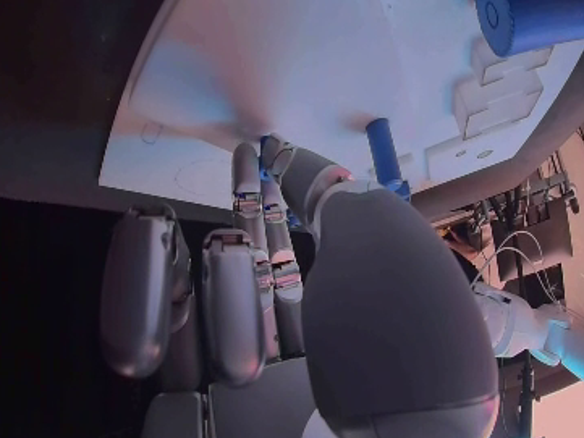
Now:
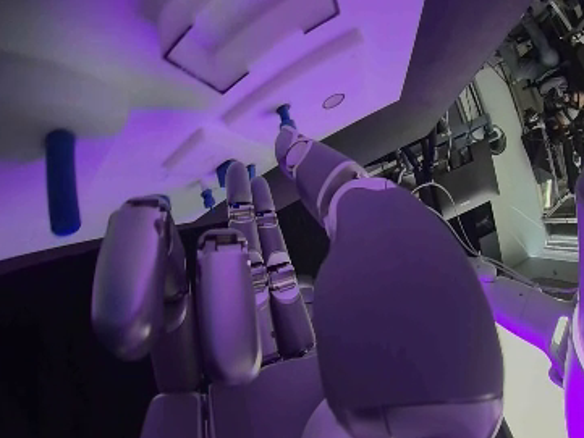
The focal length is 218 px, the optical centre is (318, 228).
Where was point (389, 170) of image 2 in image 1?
[464, 219]
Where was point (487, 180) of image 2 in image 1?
[562, 240]
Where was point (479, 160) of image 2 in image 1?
[555, 219]
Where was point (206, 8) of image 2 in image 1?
[490, 100]
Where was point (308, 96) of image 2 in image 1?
[475, 148]
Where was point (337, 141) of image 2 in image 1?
[459, 183]
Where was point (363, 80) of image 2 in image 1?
[503, 142]
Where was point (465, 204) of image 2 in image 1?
[538, 263]
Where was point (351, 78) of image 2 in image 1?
[500, 141]
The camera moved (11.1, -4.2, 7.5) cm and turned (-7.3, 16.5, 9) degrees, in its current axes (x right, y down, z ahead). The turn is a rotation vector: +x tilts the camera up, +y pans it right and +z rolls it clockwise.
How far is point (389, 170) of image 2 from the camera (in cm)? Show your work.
In image 1: (464, 219)
Lens distortion: too large to triangulate
Estimated depth ~ 163.4 cm
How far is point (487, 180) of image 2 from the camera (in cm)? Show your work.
In image 1: (562, 240)
Lens distortion: too large to triangulate
Estimated depth ~ 121.5 cm
